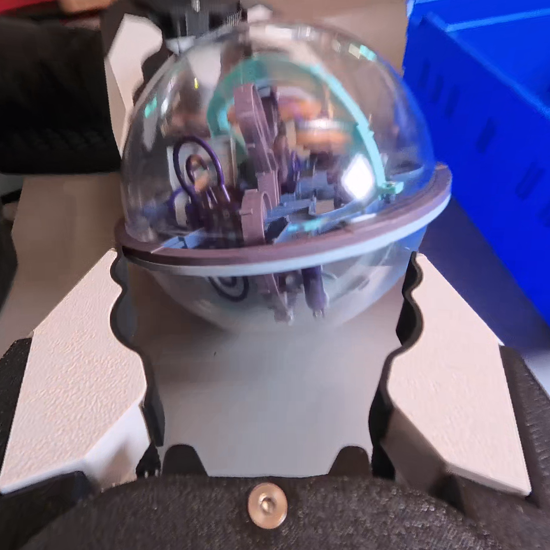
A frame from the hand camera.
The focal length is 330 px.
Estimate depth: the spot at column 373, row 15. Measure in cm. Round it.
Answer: 51 cm
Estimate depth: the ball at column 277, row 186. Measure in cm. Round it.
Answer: 12 cm
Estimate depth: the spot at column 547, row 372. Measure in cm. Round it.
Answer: 20 cm
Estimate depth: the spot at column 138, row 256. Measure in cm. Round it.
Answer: 13 cm
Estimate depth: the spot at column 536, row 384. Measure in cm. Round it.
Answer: 7 cm
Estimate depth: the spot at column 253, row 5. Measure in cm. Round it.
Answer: 23 cm
